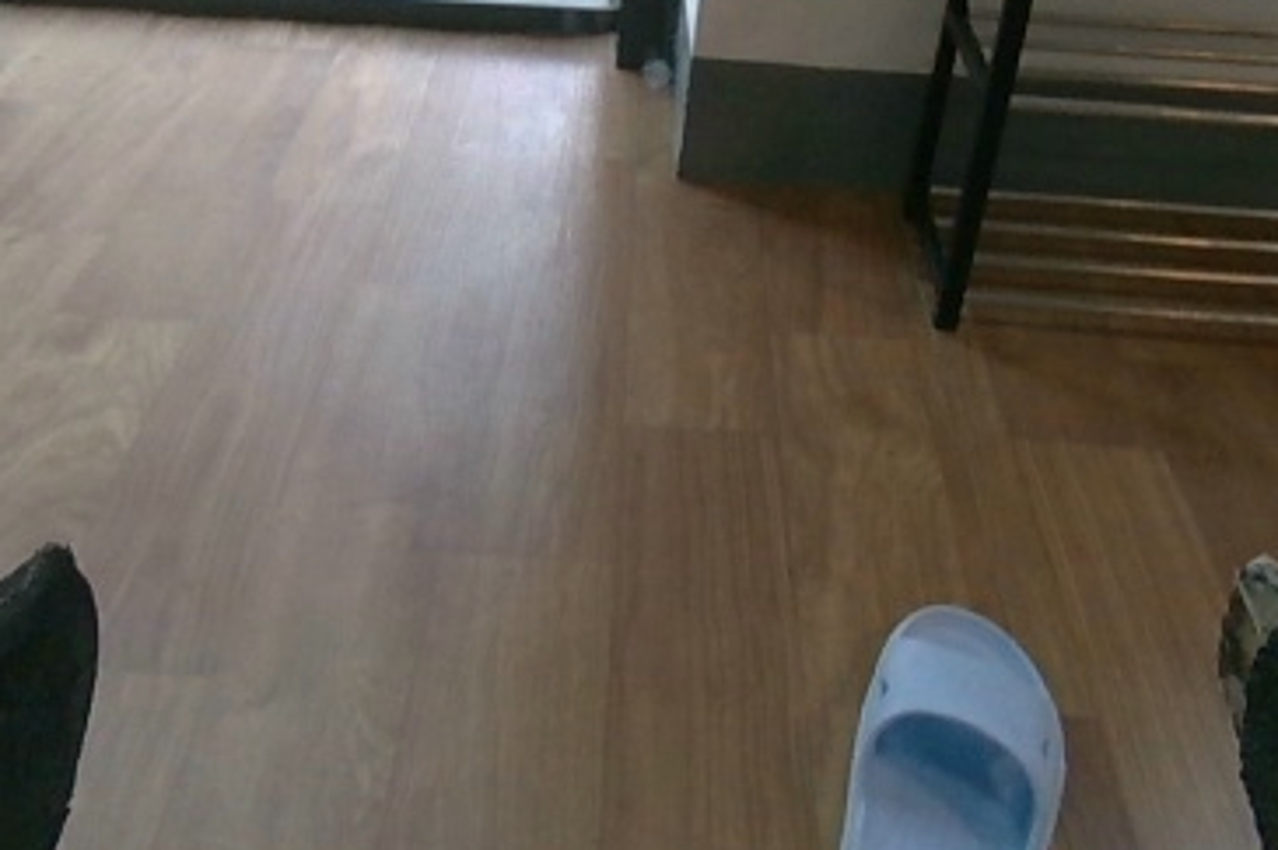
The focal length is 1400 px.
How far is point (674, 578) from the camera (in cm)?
81.6
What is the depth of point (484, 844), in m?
0.666
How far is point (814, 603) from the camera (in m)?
0.801
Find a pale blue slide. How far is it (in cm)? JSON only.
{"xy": [957, 753], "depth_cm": 67.8}
